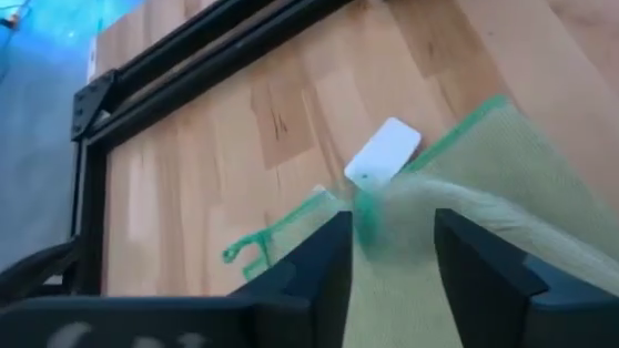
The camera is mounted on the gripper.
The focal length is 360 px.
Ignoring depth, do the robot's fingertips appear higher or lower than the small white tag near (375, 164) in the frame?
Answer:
lower
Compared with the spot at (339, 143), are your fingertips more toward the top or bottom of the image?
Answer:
bottom
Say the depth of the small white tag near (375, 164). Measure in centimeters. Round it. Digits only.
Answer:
23
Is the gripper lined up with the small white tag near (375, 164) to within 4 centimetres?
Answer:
yes
